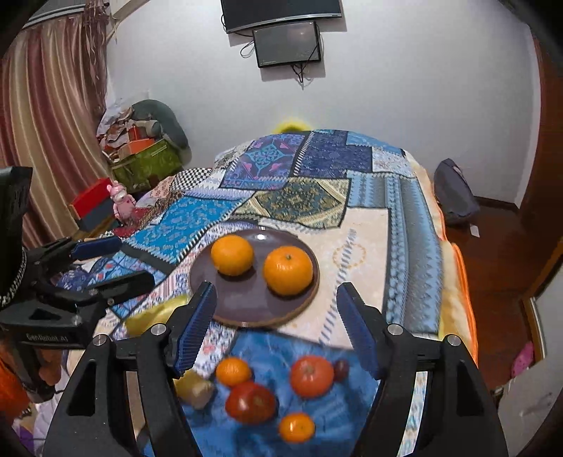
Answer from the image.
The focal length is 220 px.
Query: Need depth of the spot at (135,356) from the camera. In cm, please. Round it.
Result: 6
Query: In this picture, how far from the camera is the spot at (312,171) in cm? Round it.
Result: 56
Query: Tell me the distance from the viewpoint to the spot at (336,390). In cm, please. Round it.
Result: 18
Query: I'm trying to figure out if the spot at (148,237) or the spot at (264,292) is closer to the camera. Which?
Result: spot at (264,292)
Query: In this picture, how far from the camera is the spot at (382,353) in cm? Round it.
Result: 6
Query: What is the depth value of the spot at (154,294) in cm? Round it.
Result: 31
